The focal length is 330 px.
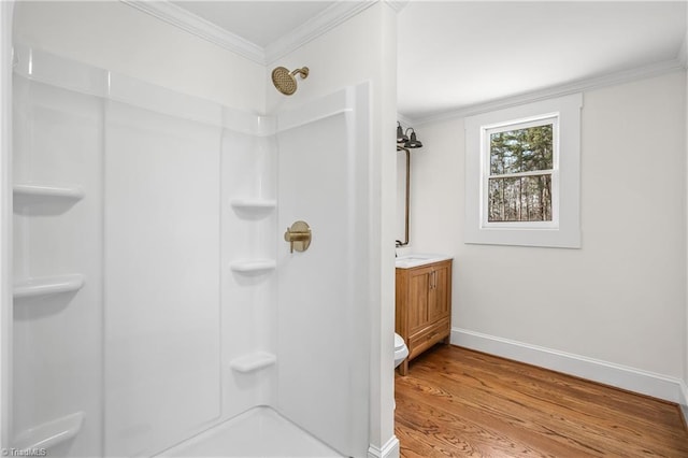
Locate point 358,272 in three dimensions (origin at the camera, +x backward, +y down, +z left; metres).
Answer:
(-1.58, 0.21, -0.07)

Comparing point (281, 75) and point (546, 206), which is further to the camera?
point (546, 206)

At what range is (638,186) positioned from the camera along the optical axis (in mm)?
2363

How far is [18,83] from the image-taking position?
1235 millimetres

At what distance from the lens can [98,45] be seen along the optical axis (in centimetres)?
144

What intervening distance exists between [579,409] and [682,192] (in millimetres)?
1574

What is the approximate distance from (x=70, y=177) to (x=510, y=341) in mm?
3241

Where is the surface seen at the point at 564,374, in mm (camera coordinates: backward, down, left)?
(-2637, 1151, -1745)

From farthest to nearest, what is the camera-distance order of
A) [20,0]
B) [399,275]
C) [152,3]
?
[399,275]
[152,3]
[20,0]

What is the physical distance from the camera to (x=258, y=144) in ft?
6.57

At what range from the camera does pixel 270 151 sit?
201cm

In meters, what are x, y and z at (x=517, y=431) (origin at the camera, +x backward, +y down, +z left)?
(-1.91, 1.16, -0.99)

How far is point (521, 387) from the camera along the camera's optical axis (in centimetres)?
243

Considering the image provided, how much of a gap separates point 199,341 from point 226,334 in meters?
0.15

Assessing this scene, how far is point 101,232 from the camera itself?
1435 mm

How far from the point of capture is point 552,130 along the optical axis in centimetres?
280

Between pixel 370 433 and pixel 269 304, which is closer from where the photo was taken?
pixel 370 433

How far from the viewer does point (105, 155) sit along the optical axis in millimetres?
1433

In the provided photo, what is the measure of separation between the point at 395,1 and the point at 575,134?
1.95 metres

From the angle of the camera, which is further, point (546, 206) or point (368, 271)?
point (546, 206)

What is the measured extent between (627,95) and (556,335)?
1.88 m

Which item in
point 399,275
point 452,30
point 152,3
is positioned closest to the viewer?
point 152,3

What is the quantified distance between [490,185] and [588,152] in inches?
31.0
